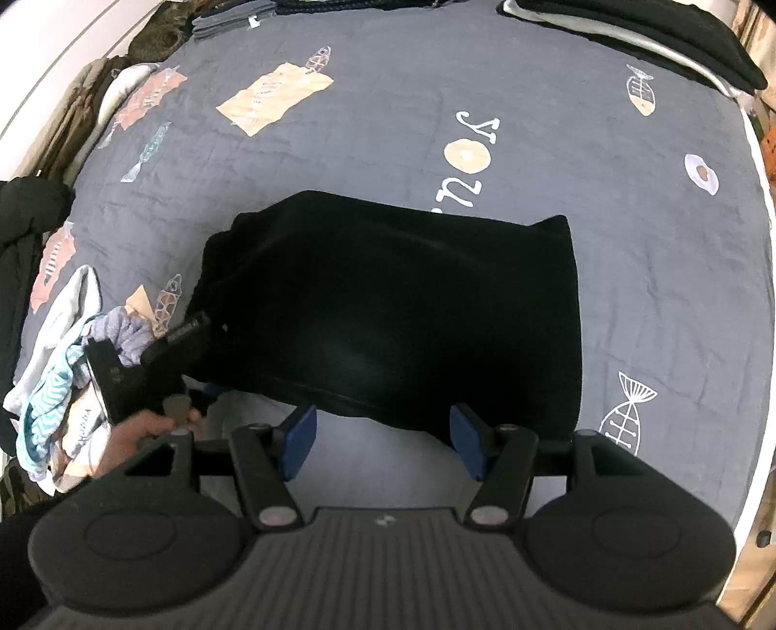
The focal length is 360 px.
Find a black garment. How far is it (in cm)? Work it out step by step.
Position in the image: (351, 307)
Opposite edges: (377, 420), (398, 207)
Apparent span = √((398 - 377)² + (420 - 207)²) = 214 px
Physical span ≈ 22.2 cm
Distance = focal length · physical span / apparent span = 360 · 22.2 / 214 = 37.3 cm
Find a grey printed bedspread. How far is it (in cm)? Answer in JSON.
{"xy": [464, 108], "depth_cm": 45.3}
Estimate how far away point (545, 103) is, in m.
0.427
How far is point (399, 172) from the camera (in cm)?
44.6
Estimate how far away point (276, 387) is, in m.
0.364
